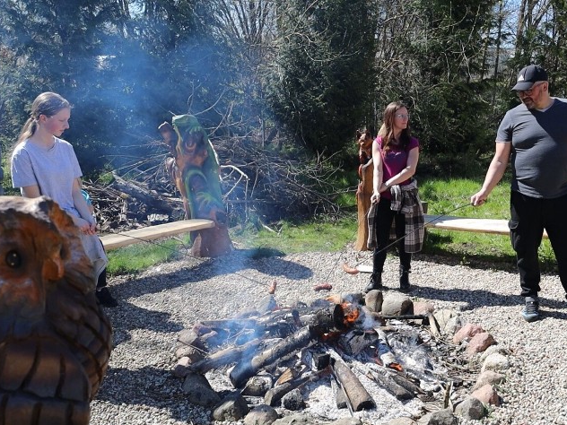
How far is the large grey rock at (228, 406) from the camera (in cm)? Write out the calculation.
Opposite edges: (212, 410), (249, 410)
Actual span ≈ 20.8 cm
Apparent span = 249 - 212 = 37 px
Focal length ≈ 580 px
Distance from the camera = focal length · actual span / apparent span = 580 · 20.8 / 37 = 326.1 cm
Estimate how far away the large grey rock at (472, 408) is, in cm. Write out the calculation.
Opposite edges: (454, 410), (486, 410)
Actual span ≈ 18.4 cm
Apparent span = 486 - 454 = 32 px
Distance from the camera = focal length · actual span / apparent span = 580 · 18.4 / 32 = 333.5 cm
